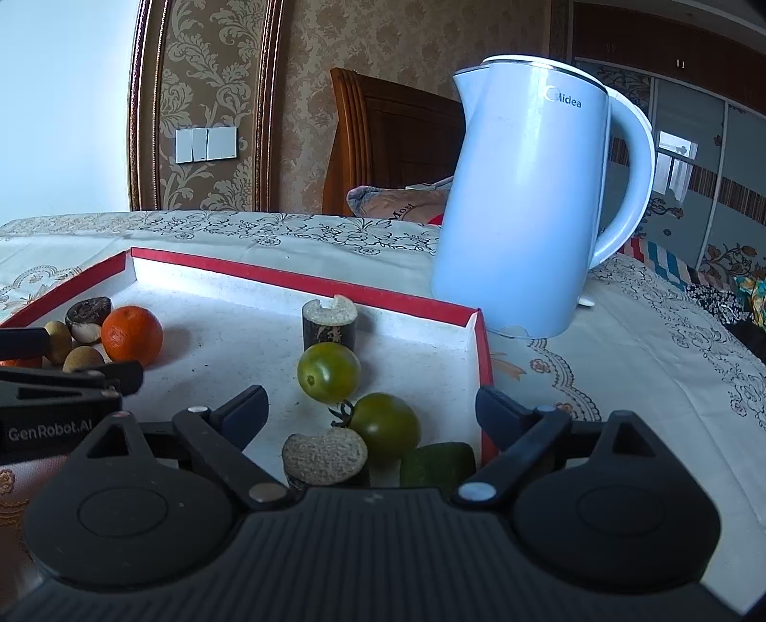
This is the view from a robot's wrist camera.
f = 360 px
[request] Using a depth slice that isolates whichever of the white electric kettle and the green fruit at <328, 368> is nearer, would the slice contain the green fruit at <328, 368>?
[reply] Yes.
[request] Suppose a toy car drives from the white electric kettle straight to the photo's left side. Does it have to cross the middle of the photo?
[reply] Yes.
[request] Reading the picture as a north-up map, is the green fruit at <328, 368> further north than the white electric kettle?
[reply] No.
[request] If the green fruit at <328, 368> were stacked directly on top of the white electric kettle, which way would the green fruit at <328, 368> have to shift sideways in the image: right or left?
[reply] Right.
[request] Towing the green fruit at <328, 368> and the white electric kettle away from the lens together, is the green fruit at <328, 368> the trailing one?
[reply] Yes.
[request] Suppose the right arm holds the green fruit at <328, 368> and the left arm holds the white electric kettle, each across its width. Which arm has its fingers farther apart, right arm or left arm?
[reply] Left arm.
